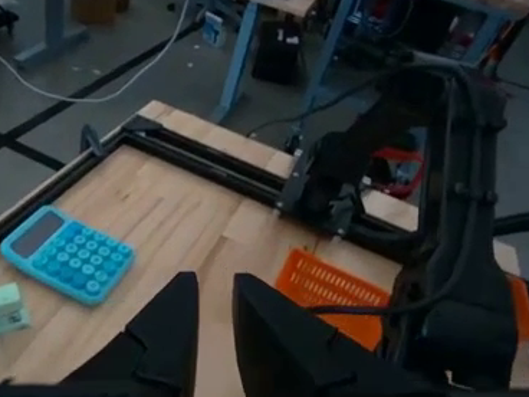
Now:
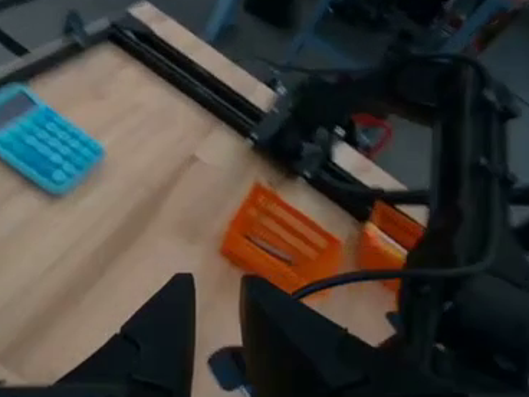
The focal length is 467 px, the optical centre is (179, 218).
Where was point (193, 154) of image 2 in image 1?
[222, 236]
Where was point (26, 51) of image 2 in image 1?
[59, 165]
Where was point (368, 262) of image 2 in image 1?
hidden
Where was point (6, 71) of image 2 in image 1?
[33, 194]
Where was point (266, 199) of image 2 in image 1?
[305, 264]
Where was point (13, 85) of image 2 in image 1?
[41, 207]
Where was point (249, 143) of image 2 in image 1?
[276, 212]
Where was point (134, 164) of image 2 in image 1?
[165, 258]
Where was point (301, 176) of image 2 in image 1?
[335, 234]
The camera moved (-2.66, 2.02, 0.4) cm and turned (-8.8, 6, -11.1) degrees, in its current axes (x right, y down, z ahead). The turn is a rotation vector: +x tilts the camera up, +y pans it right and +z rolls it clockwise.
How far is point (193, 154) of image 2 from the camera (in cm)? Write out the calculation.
In image 1: (222, 236)
Lens distortion: small
Corrected for the turn = (222, 236) rotated by (8.8, -6, 11.1) degrees = (176, 168)
Shift in x = 176 − 193 = -17 px
Pixels from centre = 176 − 179 = -3 px
Depth = (focal length × move right − pixels from centre × move ahead) / shift = (467 × (-2.66) − (-3) × 0.4) / (-17) = (-1242.22 − (-1.2)) / (-17) = -1241.02 / (-17) = 73.0 cm
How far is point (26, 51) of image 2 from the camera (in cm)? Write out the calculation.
In image 1: (59, 165)
Lens distortion: small
Corrected for the turn = (59, 165) rotated by (8.8, -6, 11.1) degrees = (21, 59)
Shift in y = 59 − 51 = 8 px, too small to triangulate
Estimated depth ≈ 205.3 cm
